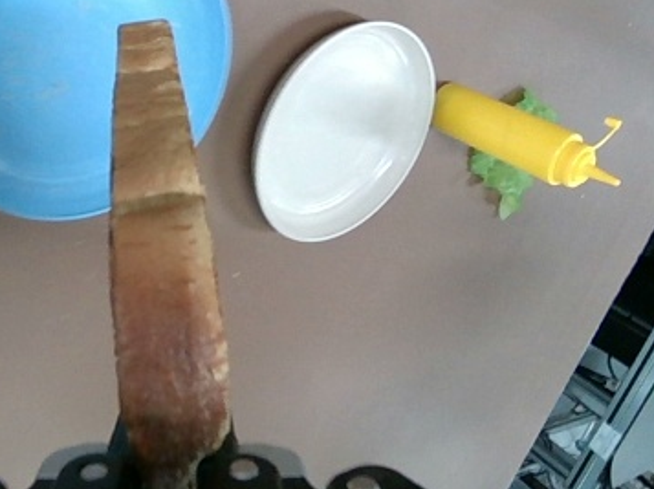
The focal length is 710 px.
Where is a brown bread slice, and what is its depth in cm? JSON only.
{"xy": [165, 268], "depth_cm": 11.7}
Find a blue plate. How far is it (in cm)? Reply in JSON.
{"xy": [70, 55], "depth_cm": 43.7}
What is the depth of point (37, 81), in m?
0.431
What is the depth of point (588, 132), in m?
0.936
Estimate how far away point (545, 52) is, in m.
0.783
